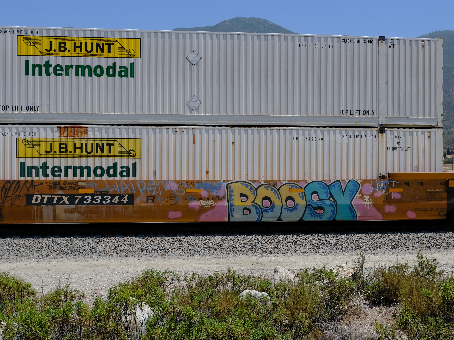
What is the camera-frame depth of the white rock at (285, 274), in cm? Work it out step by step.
Edge pixels: (273, 278), (296, 278)
True size across the view ≈ 39.4 cm
Size in the image = 296 − 273 = 23 px
Focal length ≈ 460 px
Depth = focal length × true size ÷ size in the image = 460 × 39.4 ÷ 23 = 788.0 cm
